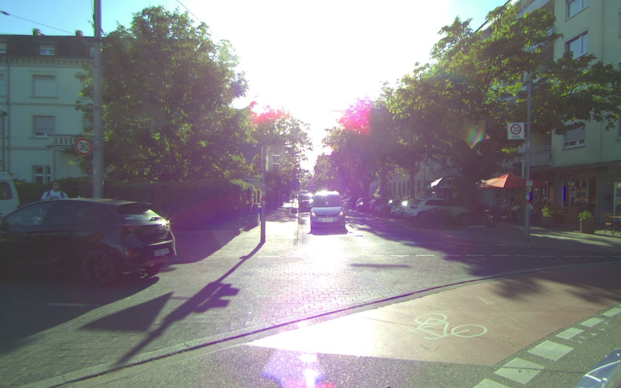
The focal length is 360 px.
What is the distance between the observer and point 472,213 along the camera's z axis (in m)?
19.1

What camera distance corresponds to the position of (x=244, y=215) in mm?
15244

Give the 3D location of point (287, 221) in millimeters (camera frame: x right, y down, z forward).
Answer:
(-1334, 1490, 20384)

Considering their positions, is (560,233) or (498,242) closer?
(498,242)

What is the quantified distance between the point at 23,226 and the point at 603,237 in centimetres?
1769

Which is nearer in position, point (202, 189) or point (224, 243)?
point (224, 243)

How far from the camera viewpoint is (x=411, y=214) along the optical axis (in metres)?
21.4

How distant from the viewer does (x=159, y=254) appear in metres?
6.22

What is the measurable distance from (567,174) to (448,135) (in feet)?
33.6

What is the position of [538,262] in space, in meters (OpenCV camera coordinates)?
(5.31, 1.54, 8.30)

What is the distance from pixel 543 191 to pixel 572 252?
21191 millimetres

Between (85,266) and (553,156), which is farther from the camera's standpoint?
(553,156)

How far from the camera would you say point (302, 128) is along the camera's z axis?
5188cm

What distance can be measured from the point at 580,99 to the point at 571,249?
22.8 feet

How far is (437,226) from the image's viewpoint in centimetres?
1806

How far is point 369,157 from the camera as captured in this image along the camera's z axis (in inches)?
1399

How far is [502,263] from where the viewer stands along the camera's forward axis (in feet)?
26.4

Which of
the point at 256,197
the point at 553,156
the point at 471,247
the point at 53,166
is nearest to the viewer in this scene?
the point at 471,247

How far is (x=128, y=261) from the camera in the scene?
5.80m

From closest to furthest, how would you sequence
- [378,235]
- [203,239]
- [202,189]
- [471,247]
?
[471,247]
[203,239]
[202,189]
[378,235]

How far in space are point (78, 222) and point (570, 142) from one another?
27627 mm

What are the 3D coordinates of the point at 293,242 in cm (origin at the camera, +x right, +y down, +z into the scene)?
(-56, 159, 1207)

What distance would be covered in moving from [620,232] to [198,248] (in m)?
16.7
